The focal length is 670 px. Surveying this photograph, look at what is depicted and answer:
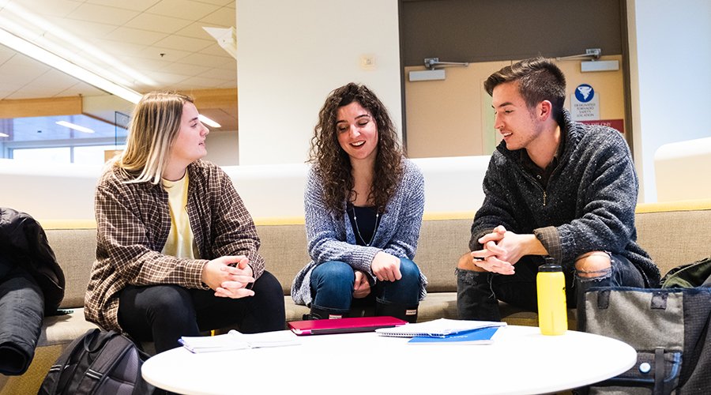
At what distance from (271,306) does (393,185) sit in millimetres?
685

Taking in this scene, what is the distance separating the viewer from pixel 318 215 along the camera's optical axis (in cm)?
249

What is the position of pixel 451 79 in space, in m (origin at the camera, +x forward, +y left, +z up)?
(5.59, -0.80, 0.99)

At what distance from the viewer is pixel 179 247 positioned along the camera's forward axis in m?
2.32

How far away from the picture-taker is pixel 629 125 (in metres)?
5.40

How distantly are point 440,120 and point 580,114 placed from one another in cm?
114

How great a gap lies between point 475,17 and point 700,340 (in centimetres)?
439

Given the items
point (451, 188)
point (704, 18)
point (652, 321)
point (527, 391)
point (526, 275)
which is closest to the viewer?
point (527, 391)

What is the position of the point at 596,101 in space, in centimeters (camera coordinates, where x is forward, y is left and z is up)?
(550, -198, 79)

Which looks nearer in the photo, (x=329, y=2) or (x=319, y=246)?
(x=319, y=246)

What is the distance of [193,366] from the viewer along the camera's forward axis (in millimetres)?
1244

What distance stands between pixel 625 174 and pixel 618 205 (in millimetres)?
123

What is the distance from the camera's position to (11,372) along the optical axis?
178 centimetres

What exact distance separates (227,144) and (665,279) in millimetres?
12577

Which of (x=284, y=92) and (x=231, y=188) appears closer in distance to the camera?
(x=231, y=188)

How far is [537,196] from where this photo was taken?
2229 mm

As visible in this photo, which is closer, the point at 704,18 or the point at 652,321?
the point at 652,321

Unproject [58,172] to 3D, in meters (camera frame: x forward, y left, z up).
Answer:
(3.03, 1.35, 0.11)

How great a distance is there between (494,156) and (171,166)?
114 centimetres

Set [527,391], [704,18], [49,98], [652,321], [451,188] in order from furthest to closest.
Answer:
[49,98], [704,18], [451,188], [652,321], [527,391]

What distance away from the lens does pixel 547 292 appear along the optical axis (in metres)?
1.56

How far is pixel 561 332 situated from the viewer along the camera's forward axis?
5.03 feet

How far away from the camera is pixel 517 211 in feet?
7.58
